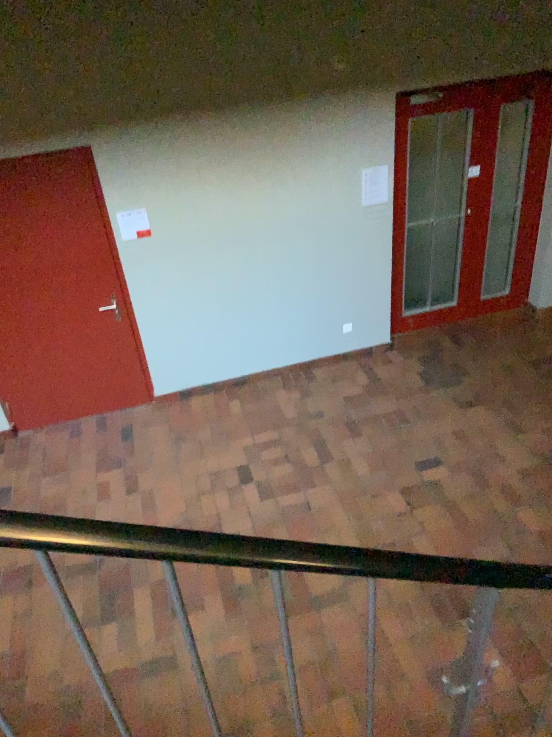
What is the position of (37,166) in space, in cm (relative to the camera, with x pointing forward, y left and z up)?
(409, 160, 135)

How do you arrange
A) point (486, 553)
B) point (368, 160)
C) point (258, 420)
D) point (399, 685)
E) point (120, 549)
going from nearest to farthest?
point (120, 549)
point (399, 685)
point (486, 553)
point (368, 160)
point (258, 420)

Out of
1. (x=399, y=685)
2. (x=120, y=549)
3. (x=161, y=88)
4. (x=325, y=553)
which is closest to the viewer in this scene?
(x=120, y=549)

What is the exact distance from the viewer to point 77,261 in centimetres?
451

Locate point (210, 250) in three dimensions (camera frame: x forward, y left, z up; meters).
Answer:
(4.71, 0.51, 0.91)

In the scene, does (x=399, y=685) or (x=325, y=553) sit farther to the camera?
(x=399, y=685)

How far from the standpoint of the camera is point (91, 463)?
4.74 meters

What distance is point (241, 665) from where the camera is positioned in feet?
10.8

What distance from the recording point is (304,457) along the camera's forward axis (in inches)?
180

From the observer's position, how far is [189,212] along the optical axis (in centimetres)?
451

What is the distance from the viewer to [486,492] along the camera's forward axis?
13.4 feet

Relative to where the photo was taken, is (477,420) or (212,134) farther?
(477,420)

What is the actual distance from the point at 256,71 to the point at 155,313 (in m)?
1.93

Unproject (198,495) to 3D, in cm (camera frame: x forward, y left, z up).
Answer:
(435, 55, -90)

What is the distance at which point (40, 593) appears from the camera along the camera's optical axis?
386cm

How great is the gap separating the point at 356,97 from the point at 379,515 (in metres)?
2.94

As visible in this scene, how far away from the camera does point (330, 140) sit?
4.50 meters

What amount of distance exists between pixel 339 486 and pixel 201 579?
114cm

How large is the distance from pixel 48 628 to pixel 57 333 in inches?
85.8

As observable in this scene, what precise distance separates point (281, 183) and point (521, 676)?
3.48m

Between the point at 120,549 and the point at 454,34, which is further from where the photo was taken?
the point at 454,34

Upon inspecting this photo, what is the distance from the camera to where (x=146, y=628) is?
3512 millimetres

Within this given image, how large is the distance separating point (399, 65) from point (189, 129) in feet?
5.28
